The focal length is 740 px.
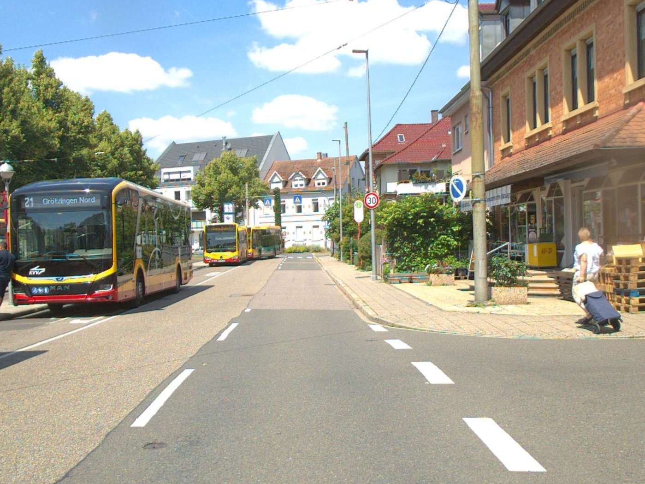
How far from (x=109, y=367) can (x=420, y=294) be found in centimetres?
1321

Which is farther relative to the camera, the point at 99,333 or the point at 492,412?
the point at 99,333

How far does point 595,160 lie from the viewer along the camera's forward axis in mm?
17264

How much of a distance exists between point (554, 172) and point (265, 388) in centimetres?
1294

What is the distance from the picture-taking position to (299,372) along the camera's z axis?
864 cm

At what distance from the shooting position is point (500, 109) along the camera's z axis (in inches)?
1088

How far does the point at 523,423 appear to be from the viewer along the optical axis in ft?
20.4

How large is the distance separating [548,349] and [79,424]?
6.64 meters

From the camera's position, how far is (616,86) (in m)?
17.8

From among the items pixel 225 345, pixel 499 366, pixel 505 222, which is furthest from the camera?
pixel 505 222

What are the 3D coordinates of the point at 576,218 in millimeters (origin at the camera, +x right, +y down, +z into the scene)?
(7089, -607, 20866)

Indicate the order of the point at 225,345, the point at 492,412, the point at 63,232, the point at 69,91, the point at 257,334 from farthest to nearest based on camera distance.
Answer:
1. the point at 69,91
2. the point at 63,232
3. the point at 257,334
4. the point at 225,345
5. the point at 492,412

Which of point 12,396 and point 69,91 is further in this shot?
point 69,91

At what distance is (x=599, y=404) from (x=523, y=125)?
19186 millimetres

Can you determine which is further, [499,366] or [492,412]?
[499,366]

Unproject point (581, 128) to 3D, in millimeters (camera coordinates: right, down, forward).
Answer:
(6882, -2886, 19909)

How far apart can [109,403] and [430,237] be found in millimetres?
22077

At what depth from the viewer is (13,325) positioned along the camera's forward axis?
621 inches

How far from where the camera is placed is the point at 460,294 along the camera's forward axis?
2061cm

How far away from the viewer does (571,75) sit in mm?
20975

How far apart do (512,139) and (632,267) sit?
490 inches

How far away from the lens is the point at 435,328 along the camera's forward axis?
46.8 feet

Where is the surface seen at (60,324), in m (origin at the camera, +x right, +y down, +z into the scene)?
(-5.66, 1.69, 15.95)
